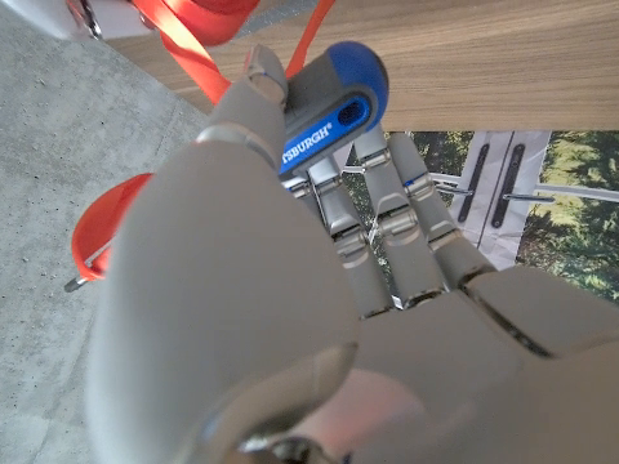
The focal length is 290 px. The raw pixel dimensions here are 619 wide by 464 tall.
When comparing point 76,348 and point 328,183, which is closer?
point 328,183

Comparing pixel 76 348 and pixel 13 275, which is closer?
pixel 13 275

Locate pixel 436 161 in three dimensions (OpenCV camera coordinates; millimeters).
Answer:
(216, -108, 467)

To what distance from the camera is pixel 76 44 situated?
0.662 meters

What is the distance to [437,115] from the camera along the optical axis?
44.5 cm

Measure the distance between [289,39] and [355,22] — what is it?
0.384 ft

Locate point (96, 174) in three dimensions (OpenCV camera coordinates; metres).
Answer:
(-0.490, -0.121, 0.722)

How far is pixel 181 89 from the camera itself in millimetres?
768

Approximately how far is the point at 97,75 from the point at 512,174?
0.851 meters

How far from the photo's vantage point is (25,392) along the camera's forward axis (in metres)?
0.703

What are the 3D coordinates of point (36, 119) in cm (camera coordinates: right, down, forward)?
(-54.3, -20.7, 64.0)

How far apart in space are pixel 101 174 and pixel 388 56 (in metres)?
0.692

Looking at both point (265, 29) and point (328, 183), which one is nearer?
point (328, 183)

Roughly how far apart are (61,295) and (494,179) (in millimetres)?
919

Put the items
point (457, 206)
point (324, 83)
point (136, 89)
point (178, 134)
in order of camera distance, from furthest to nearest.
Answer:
point (178, 134) → point (136, 89) → point (457, 206) → point (324, 83)

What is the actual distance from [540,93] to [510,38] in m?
0.091

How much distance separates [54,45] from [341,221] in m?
0.802

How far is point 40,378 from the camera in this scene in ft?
2.356

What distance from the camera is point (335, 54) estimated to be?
0.109 metres

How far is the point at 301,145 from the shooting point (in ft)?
0.386

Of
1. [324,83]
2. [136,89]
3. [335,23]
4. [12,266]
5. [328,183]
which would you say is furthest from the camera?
[136,89]

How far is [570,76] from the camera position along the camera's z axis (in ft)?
0.961

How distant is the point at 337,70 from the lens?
108 mm
